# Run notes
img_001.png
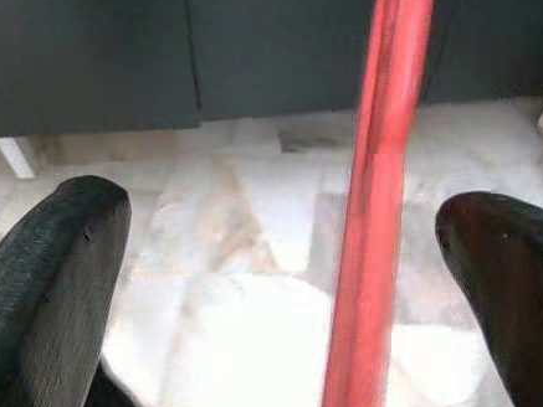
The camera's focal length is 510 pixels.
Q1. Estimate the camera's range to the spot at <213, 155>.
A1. 105 centimeters

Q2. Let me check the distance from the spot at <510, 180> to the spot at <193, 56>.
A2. 69 centimeters

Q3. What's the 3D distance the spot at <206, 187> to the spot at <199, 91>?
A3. 28 centimeters

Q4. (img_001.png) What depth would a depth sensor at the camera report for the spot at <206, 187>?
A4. 100 centimeters

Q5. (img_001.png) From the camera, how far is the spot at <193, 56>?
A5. 70 centimeters

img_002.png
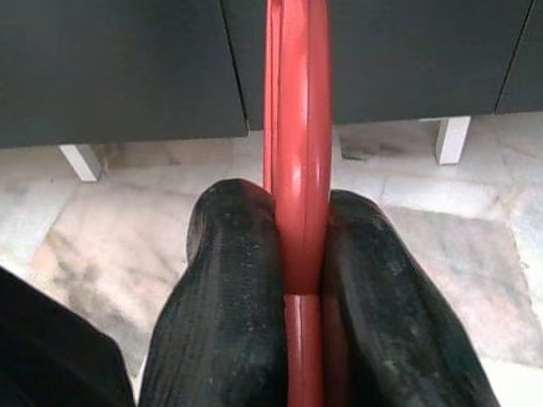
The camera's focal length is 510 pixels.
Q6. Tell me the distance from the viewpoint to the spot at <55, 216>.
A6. 101 centimeters

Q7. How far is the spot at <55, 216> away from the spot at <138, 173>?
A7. 19 centimeters

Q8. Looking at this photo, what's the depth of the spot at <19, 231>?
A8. 100 centimeters

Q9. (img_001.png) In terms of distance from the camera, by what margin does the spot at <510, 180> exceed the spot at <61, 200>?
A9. 94 centimeters

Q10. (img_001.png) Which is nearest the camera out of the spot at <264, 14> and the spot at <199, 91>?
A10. the spot at <264, 14>

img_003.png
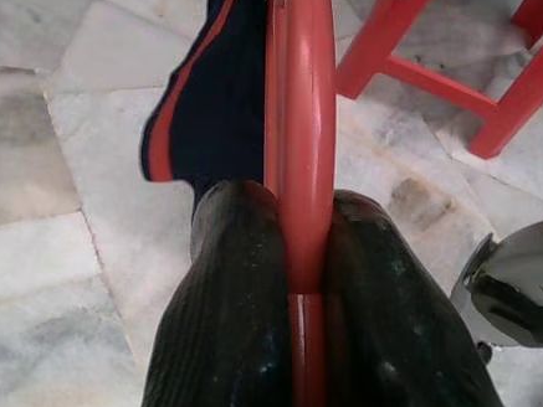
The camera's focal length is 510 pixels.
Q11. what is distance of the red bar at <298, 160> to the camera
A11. 8 centimeters

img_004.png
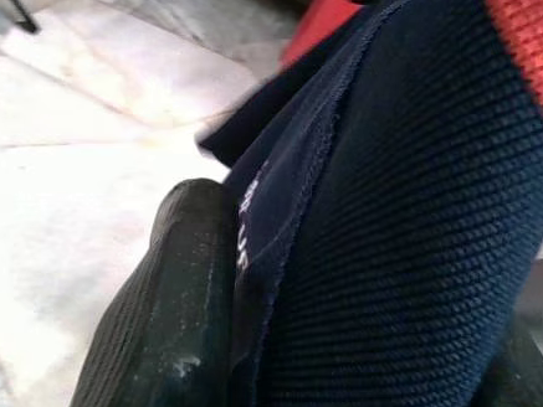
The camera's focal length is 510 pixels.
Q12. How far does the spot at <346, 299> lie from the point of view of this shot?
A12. 6 centimeters

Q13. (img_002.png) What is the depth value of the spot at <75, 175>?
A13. 107 centimeters

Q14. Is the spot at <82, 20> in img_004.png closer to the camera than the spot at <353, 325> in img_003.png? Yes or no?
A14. no

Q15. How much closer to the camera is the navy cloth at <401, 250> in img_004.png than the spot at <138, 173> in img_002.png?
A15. 99 centimeters

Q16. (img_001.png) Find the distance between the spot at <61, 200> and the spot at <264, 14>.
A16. 63 centimeters

